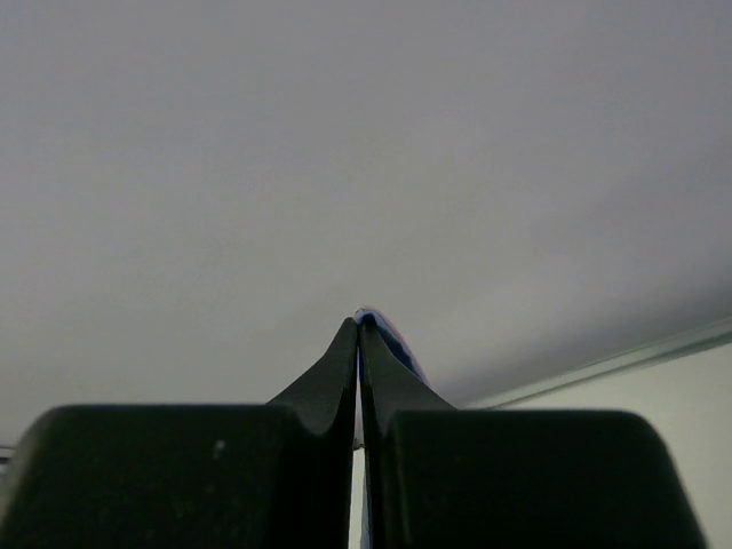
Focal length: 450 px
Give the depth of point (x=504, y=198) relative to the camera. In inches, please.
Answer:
The camera is 9.8 inches from point (x=504, y=198).
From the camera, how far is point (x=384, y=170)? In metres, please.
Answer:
Depth: 0.228 metres.
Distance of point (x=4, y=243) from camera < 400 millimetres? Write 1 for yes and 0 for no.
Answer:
1
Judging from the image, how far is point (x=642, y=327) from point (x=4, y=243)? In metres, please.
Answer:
0.465 metres
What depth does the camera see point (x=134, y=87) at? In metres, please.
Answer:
Estimated at 0.186 metres.
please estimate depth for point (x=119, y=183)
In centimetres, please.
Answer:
About 22.8 centimetres.
